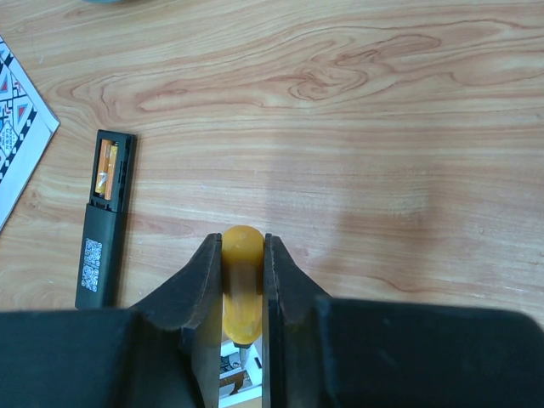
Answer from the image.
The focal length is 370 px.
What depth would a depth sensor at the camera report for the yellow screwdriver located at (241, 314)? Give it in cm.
13.1 cm
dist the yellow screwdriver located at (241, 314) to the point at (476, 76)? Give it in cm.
15.9 cm
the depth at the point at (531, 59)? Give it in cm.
17.5 cm
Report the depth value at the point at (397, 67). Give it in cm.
19.9 cm
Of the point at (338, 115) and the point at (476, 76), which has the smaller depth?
The point at (476, 76)
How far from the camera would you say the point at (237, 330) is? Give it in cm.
13.3 cm
